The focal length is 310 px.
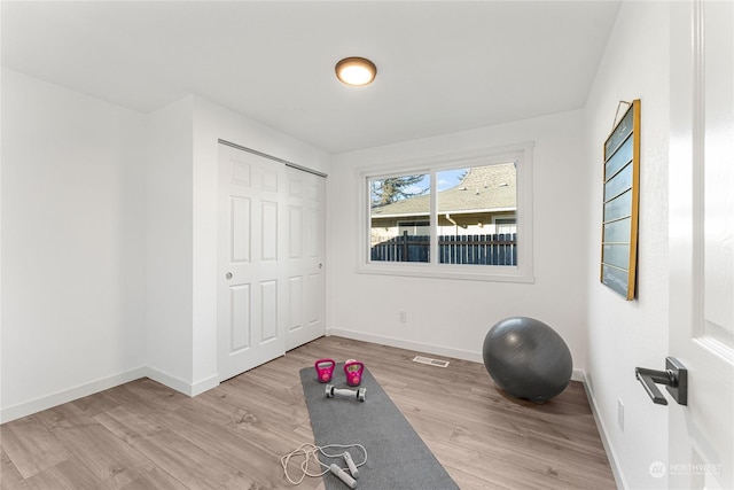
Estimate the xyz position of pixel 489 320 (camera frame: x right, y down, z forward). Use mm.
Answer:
(1227, 760, 3086)

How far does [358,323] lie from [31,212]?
3.09m

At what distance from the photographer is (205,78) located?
2.23m

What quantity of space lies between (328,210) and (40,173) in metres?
2.61

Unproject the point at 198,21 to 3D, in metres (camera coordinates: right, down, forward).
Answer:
(-0.91, -1.21, 1.66)

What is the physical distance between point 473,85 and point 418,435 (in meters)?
2.50

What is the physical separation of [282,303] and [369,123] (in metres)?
2.09

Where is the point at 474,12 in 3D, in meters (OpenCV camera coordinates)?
(0.56, -1.21, 1.59)

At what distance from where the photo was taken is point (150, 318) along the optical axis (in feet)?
9.11

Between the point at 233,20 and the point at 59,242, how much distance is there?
6.90 ft

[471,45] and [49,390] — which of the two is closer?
[471,45]

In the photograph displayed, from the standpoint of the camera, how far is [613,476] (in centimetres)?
159

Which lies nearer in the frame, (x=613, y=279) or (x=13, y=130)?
(x=613, y=279)

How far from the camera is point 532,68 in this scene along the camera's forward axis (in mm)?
2104

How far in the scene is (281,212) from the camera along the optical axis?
3332 mm

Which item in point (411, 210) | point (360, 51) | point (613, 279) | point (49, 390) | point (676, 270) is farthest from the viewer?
point (411, 210)

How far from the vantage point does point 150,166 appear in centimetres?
278

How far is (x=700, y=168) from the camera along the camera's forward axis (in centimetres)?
58

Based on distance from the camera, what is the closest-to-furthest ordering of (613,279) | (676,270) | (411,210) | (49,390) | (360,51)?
(676,270) → (613,279) → (360,51) → (49,390) → (411,210)

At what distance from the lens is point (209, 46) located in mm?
1876

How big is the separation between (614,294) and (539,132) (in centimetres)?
182

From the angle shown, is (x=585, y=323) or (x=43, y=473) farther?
(x=585, y=323)

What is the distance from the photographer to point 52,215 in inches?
89.7
